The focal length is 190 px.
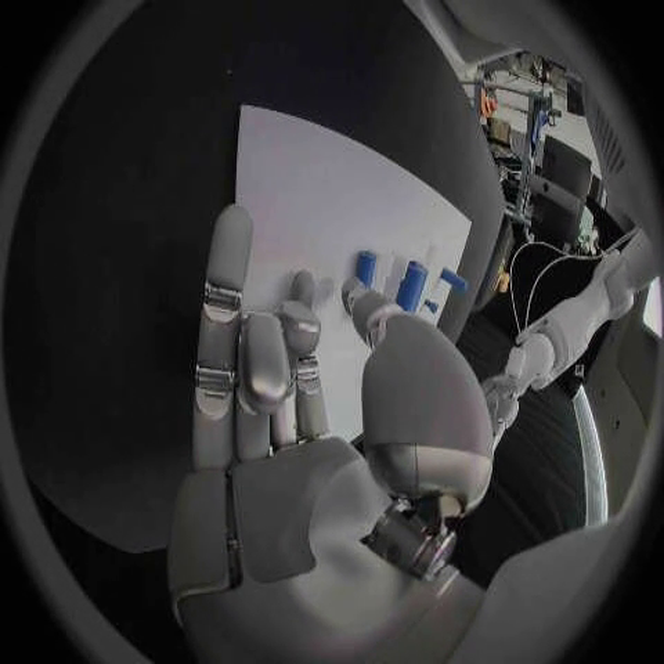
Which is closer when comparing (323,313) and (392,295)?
(323,313)

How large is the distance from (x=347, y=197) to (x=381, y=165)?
0.039 meters

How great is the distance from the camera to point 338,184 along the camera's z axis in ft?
0.361

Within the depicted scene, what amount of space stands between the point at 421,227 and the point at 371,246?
0.256 feet

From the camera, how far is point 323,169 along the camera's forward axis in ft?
0.327

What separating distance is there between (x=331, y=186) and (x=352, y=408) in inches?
9.79

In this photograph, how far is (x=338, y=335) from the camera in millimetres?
180

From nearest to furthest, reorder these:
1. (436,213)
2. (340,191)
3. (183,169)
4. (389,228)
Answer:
(183,169) → (340,191) → (389,228) → (436,213)

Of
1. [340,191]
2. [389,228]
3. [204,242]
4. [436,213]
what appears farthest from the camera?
[436,213]

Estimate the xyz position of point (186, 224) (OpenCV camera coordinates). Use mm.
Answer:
(-73, -45, 75)

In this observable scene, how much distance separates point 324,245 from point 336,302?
44 millimetres

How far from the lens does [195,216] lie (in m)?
0.076

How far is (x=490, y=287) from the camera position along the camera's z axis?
115.5 centimetres

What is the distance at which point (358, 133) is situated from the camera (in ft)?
0.327

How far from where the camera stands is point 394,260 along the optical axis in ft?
0.581

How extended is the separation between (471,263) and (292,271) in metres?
0.459

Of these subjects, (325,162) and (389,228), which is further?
(389,228)

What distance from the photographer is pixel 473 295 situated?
53.5 centimetres

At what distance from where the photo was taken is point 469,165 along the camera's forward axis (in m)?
0.190

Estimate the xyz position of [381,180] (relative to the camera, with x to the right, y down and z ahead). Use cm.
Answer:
(4.3, -9.6, 12.6)

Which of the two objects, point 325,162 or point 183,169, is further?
point 325,162

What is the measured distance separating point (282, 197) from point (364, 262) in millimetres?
75

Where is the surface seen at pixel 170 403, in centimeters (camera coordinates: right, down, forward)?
(-11.9, 4.4, 10.9)
